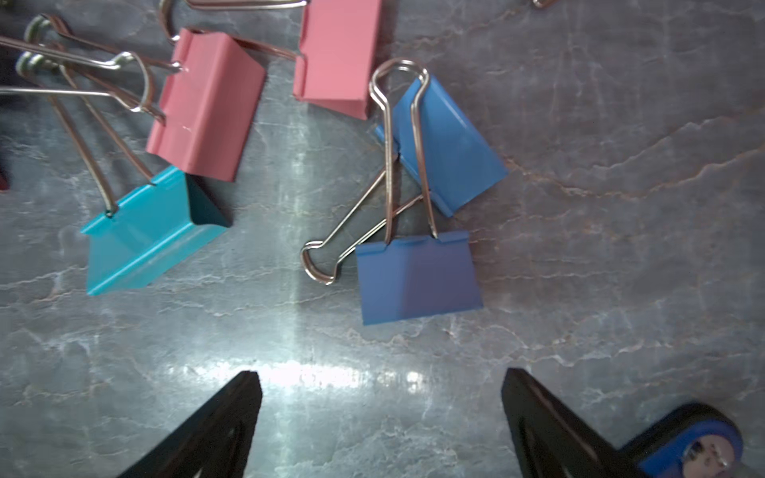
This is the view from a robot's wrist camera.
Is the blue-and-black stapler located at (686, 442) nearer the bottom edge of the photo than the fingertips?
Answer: yes
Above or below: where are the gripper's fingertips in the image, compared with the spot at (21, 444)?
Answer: above
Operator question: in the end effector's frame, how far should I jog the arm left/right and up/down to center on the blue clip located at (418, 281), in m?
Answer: 0.017 to the right and 0.021 up
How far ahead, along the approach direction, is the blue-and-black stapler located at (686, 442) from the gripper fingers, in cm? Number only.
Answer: 1.8
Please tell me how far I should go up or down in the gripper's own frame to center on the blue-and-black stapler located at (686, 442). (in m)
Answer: 0.064 down
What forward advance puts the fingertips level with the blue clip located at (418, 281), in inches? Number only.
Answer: 1.3
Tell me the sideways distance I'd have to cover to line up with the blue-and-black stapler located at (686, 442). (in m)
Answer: 0.160 to the right
